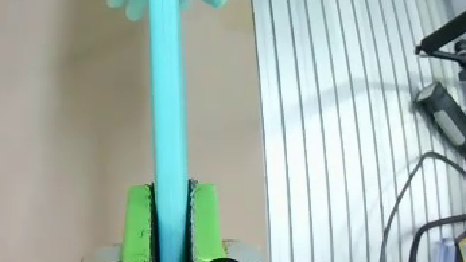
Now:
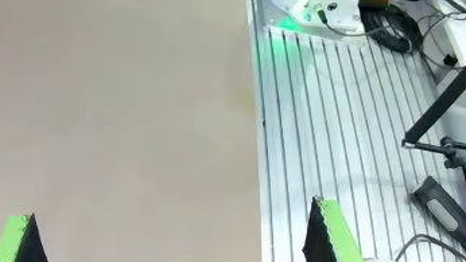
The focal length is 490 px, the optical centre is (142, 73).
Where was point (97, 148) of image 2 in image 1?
[50, 107]
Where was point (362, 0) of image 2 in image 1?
out of view
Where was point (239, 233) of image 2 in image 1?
[238, 206]
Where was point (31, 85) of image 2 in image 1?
out of view
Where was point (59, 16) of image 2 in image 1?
out of view
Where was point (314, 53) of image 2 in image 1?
out of view
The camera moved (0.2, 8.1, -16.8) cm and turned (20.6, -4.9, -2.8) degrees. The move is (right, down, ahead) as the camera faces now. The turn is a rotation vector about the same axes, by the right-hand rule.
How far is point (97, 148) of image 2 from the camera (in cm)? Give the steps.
In image 1: (50, 107)
Lens distortion: small
Without the rotation = (50, 107) rotated by (-20.6, 4.9, 2.8) degrees = (80, 291)
Shift in y = 291 - 148 = 143 px
Pixels from centre = 291 - 73 = 218 px
Depth = (focal length * move down - pixels from centre * move ahead) / shift = (490 * 8.1 - 218 * (-16.8)) / 143 = (3969 - (-3662.4)) / 143 = 7631.4 / 143 = 53.4 cm
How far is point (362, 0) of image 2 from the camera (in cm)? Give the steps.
In image 1: out of view, so can't triangulate
Depth: about 102.9 cm
